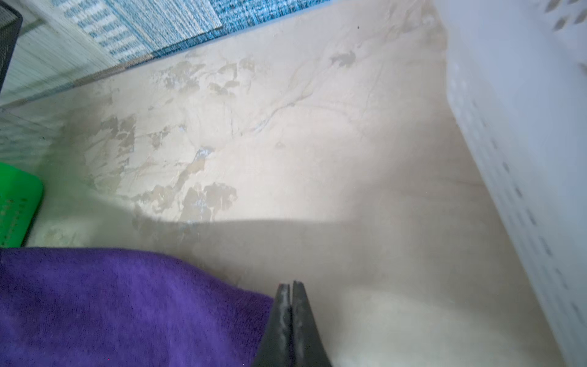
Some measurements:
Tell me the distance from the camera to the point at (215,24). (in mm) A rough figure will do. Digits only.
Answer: 275
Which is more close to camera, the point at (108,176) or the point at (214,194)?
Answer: point at (214,194)
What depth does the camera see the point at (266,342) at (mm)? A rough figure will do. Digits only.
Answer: 63
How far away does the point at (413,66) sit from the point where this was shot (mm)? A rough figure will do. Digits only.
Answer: 166
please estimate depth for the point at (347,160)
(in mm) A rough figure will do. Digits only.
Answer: 162
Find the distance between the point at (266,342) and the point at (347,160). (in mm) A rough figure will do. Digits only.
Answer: 128
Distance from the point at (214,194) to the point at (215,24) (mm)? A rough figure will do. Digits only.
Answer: 225
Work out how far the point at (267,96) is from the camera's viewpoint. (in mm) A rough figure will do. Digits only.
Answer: 206
